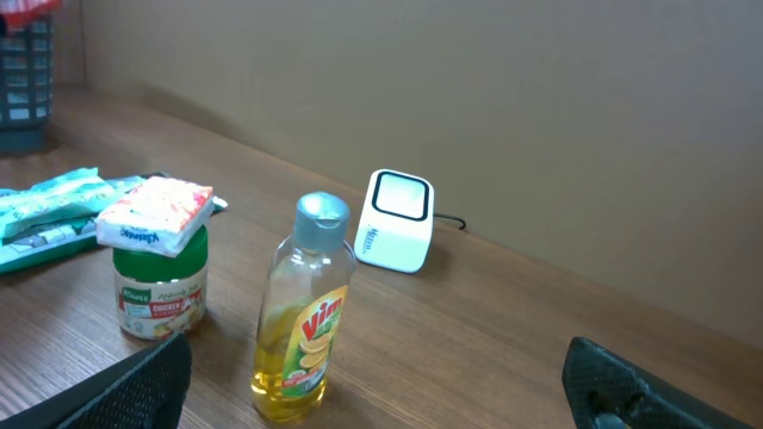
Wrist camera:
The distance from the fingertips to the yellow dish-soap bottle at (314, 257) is 5in.
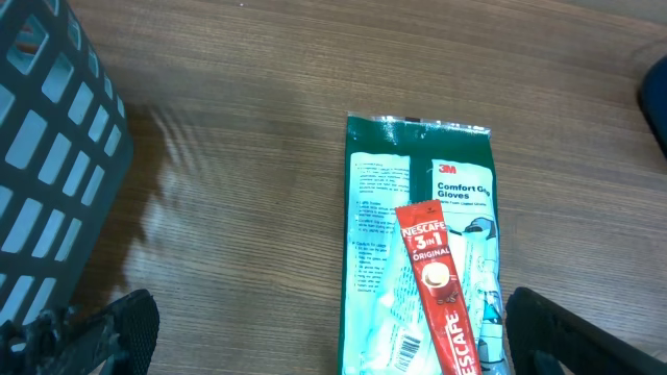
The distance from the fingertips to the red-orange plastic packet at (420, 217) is 6in.
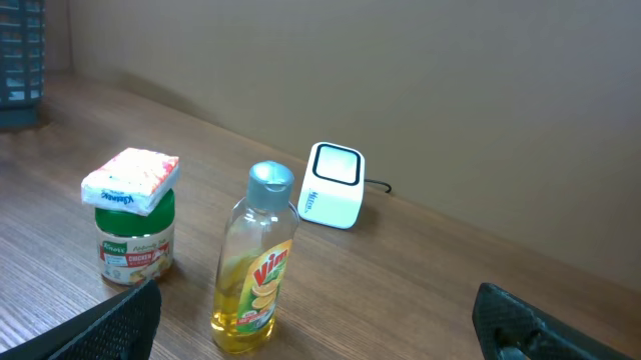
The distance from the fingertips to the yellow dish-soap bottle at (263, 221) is 5in.
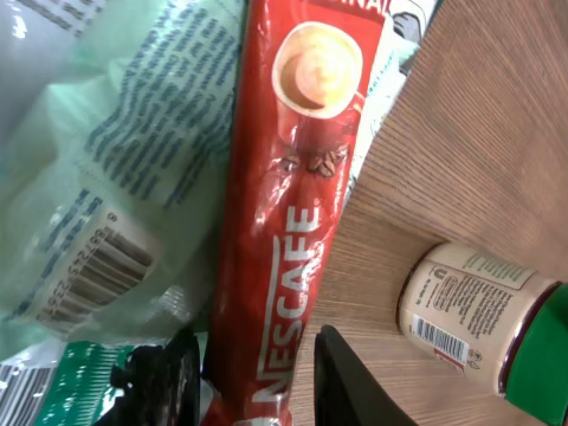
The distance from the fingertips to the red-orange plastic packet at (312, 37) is 3in.
